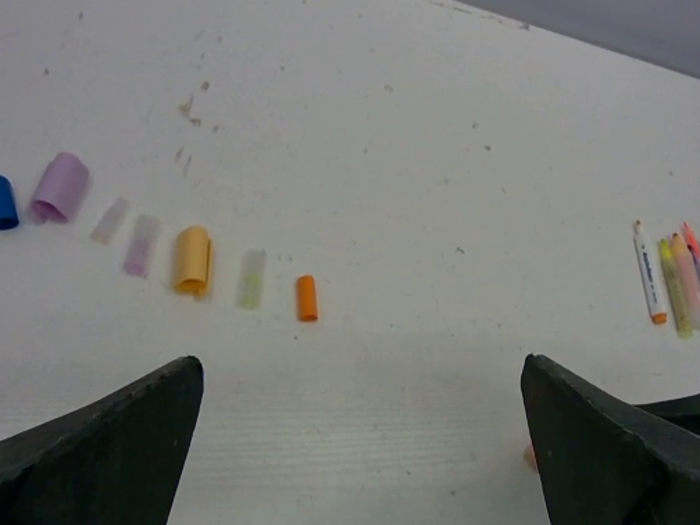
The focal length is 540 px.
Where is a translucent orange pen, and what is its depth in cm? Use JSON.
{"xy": [688, 231], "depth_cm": 57.1}
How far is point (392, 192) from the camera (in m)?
0.446
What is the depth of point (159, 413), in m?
0.118
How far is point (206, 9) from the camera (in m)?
0.456
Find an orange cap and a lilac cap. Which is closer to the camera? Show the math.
Orange cap: pixel (309, 311), depth ≈ 36.4 cm
Lilac cap: pixel (61, 189), depth ≈ 32.5 cm
Depths: 32.5 < 36.4
Closer: lilac cap
